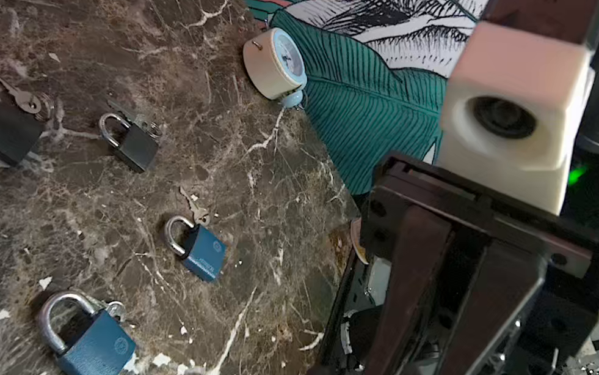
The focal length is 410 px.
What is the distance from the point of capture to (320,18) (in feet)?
2.260

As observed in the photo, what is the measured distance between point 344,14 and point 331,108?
0.158 m

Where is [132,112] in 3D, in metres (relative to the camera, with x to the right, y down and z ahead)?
(-0.147, -0.065, 0.394)

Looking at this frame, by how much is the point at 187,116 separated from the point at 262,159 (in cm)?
12.0

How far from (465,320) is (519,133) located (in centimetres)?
6.1

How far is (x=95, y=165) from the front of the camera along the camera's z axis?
0.349m

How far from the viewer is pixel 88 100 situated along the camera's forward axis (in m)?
0.362

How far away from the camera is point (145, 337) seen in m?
0.338

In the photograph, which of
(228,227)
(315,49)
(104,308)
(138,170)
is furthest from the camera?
(315,49)

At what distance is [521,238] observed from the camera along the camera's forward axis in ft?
0.466

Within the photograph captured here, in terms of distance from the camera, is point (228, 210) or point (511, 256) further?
point (228, 210)

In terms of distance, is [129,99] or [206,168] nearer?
[129,99]

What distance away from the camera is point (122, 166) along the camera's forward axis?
14.50 inches

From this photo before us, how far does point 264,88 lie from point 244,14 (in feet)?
0.424

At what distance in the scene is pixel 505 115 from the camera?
0.347 feet

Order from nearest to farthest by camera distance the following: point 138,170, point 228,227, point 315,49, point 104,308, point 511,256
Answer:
point 511,256
point 104,308
point 138,170
point 228,227
point 315,49

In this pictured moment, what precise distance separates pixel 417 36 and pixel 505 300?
1.953 ft

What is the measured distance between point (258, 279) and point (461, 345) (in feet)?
1.140

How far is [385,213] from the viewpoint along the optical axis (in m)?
0.177

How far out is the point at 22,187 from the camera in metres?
0.301

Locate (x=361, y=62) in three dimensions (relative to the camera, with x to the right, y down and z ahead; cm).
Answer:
(11.0, -20.5, 69.8)

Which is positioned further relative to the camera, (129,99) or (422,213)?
(129,99)

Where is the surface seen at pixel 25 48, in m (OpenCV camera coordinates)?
(-0.200, -0.098, 0.332)
